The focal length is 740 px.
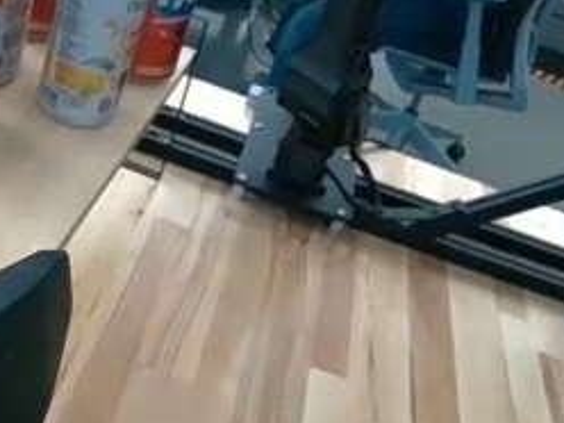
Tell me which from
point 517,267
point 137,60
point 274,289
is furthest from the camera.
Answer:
point 517,267

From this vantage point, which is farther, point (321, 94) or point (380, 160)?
point (380, 160)

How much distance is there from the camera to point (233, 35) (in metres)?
2.743

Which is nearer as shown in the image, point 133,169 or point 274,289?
point 274,289

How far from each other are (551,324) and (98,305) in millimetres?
461

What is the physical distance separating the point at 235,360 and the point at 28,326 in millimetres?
513

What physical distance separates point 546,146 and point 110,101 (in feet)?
9.510

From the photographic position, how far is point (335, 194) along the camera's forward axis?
2.556 ft

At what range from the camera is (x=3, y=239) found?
40.7 cm

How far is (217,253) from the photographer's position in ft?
2.247

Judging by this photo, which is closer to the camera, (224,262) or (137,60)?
(137,60)

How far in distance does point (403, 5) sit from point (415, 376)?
1781 mm

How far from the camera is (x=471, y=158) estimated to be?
2.838m

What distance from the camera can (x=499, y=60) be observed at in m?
2.526

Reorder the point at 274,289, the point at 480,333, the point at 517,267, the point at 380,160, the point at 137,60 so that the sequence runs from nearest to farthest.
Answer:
the point at 137,60, the point at 274,289, the point at 480,333, the point at 517,267, the point at 380,160

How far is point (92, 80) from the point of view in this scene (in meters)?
0.478

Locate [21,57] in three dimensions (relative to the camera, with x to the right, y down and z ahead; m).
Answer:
(-0.187, -0.110, 0.515)

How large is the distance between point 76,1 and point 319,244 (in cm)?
37.7

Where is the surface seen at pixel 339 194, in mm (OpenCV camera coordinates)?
(60, -19, 782)

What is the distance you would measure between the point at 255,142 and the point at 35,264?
0.701m

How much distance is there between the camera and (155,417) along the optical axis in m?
0.531

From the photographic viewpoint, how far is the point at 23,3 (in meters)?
0.483

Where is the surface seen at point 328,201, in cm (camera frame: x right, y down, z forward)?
(4.8, -1.2, 77.3)
